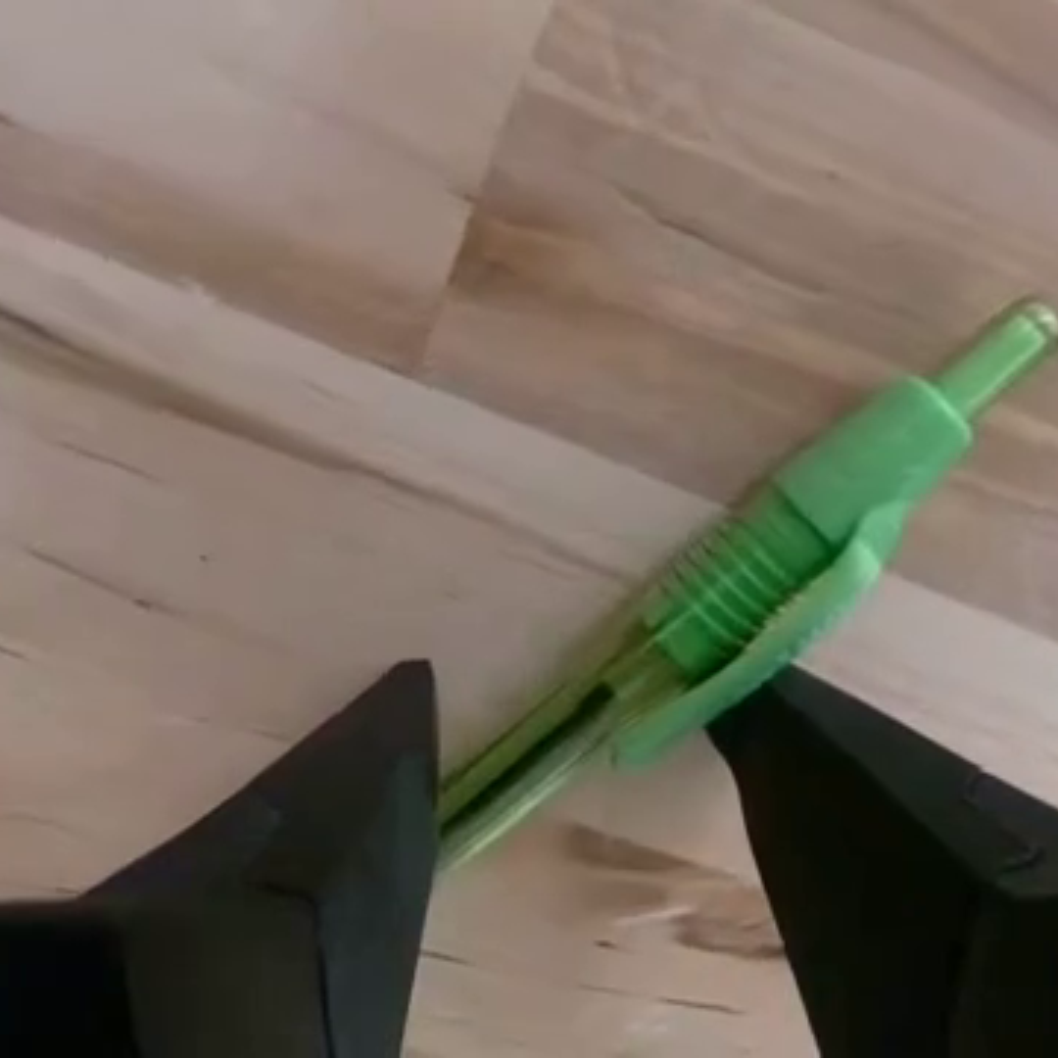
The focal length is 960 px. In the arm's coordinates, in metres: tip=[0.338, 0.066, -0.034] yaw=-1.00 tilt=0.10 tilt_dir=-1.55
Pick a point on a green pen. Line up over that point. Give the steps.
Green pen: pixel (759, 559)
Going straight down, the gripper lands at: (589, 690)
Offset right in the picture ≈ 0.009 m
Offset up in the picture ≈ 0.027 m
Picture right, in the arm's axes = (cos(yaw), sin(yaw)) = (cos(-1.00), sin(-1.00)) = (0.540, -0.841)
Picture up, in the arm's axes = (-sin(yaw), cos(yaw)) = (0.841, 0.540)
Move = offset right * picture right + offset up * picture up = 0.009 * (0.540, -0.841) + 0.027 * (0.841, 0.540) = (0.028, 0.007) m
Goal = tip + move = (0.338, 0.066) + (0.028, 0.007) = (0.366, 0.073) m
Length of the move = sqrt(0.028^2 + 0.007^2) = 0.029 m
Lined up already (within 0.02 m)? 0.029 >= 0.02, so no
